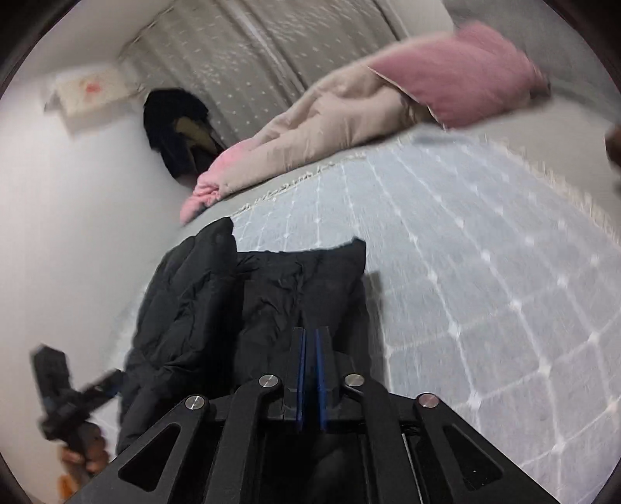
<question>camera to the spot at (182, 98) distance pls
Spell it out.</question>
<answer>five feet</answer>
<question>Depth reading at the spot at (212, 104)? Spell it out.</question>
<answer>six feet</answer>
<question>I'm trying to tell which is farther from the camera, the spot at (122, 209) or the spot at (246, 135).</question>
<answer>the spot at (246, 135)</answer>
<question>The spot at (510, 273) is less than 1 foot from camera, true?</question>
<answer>yes</answer>
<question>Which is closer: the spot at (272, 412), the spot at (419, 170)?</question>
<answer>the spot at (272, 412)</answer>
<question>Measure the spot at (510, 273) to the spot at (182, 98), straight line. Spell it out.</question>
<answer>eight feet</answer>
